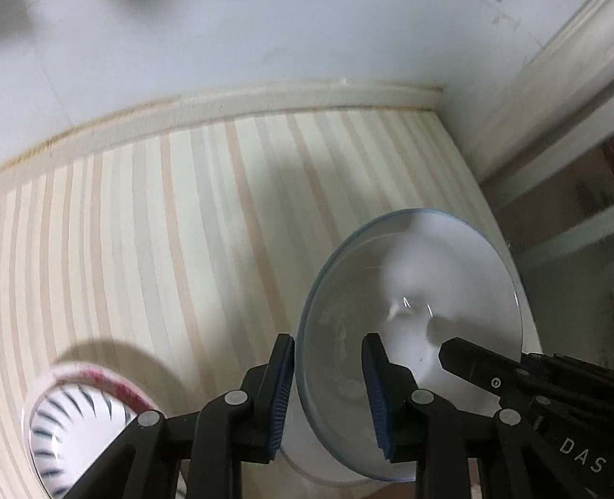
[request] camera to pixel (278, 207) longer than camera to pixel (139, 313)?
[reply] Yes
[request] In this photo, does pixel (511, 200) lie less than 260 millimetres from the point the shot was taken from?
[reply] No
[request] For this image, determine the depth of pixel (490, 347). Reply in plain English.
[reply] It's 129 millimetres away.
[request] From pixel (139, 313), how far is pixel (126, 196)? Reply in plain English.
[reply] Around 141 millimetres.
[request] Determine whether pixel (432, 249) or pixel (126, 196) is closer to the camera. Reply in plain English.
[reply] Pixel (432, 249) sits closer.
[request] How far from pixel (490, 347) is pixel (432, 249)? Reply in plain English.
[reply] Around 64 millimetres.
